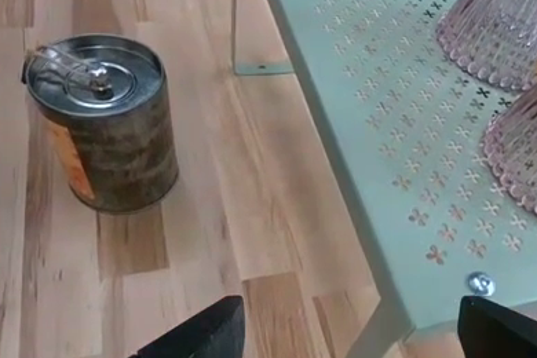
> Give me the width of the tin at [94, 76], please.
I'd say 7.4 cm.
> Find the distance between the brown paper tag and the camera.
It's roughly 26.4 cm from the lens.
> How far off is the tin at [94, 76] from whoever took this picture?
Approximately 25.8 cm.
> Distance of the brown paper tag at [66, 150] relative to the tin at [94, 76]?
Around 4.7 cm.
